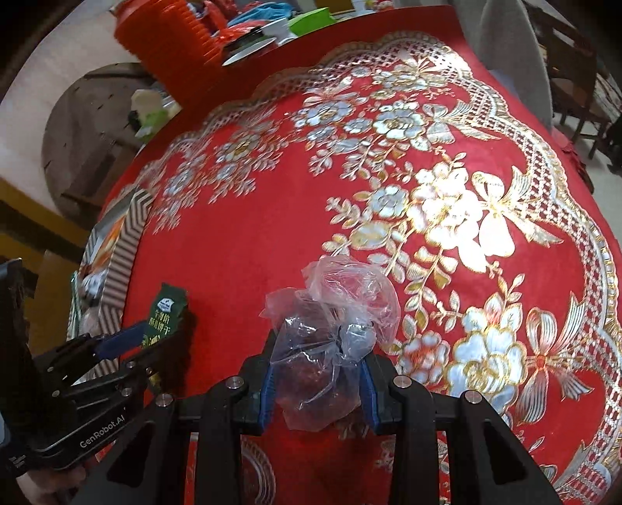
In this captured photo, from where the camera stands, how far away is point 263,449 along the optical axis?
125 mm

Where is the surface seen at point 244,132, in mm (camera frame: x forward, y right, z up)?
(259, -87, 184)

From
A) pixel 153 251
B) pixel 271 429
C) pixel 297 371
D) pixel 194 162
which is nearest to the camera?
pixel 297 371

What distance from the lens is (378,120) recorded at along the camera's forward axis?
185mm

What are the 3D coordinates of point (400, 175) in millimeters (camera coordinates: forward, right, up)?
(156, 64, 74)

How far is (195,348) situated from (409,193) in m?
0.200

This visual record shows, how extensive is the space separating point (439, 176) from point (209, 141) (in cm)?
31.3

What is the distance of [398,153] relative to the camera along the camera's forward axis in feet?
0.535

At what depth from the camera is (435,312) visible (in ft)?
0.391

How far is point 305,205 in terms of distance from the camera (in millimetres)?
177

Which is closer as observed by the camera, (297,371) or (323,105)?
(297,371)

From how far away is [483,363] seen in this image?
0.099m

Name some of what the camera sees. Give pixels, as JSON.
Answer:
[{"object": "clear plastic bag", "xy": [330, 330]}, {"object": "orange ribbed container", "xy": [175, 42]}]

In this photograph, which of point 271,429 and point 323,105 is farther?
point 323,105

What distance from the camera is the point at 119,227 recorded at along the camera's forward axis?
25.2 centimetres

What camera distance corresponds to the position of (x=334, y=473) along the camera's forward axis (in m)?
0.105

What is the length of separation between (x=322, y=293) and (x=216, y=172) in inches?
8.64

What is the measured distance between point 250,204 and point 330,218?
80mm
